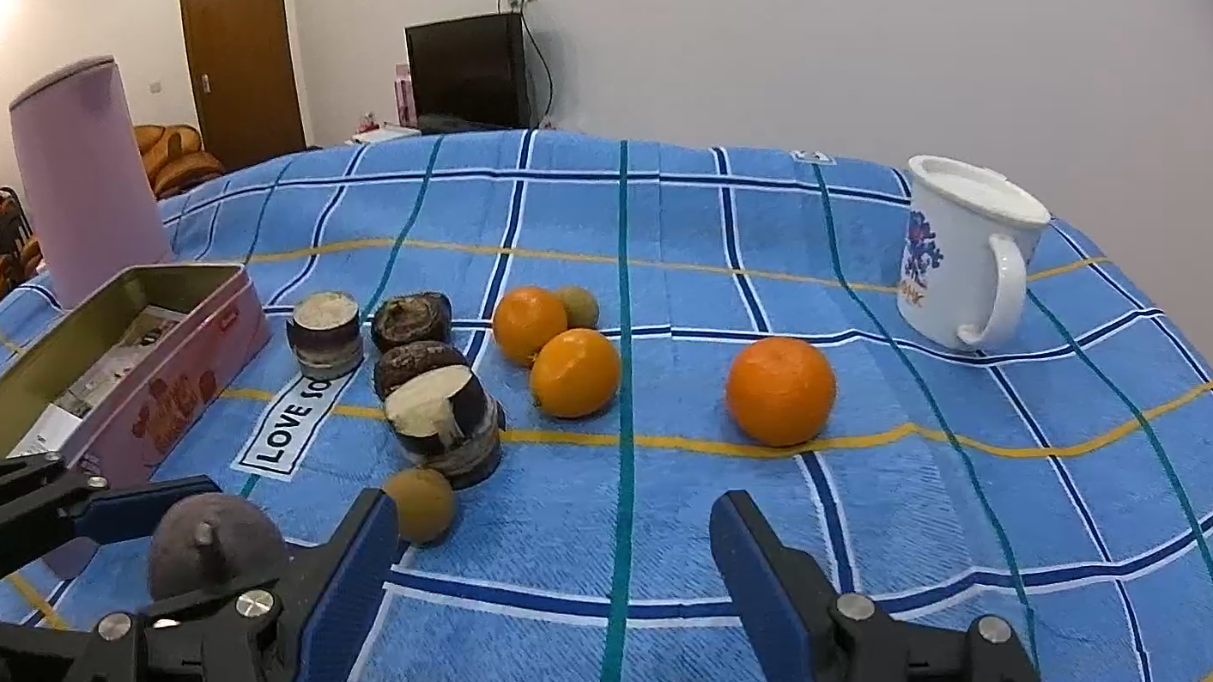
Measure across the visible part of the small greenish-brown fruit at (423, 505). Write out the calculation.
True span ≈ 2.6 cm
Edges: (409, 469), (436, 539)
Span in pixels = sqrt((436 - 409)^2 + (539 - 469)^2) = 75 px
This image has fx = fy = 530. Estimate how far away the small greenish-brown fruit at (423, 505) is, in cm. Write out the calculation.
Depth = focal length * true span / span in pixels = 530 * 2.6 / 75 = 18.4 cm
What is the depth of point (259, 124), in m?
3.54
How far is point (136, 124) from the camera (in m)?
2.81
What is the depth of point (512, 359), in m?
0.25
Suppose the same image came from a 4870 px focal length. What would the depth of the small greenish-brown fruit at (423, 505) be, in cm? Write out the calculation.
Depth = focal length * true span / span in pixels = 4870 * 2.6 / 75 = 168.8 cm
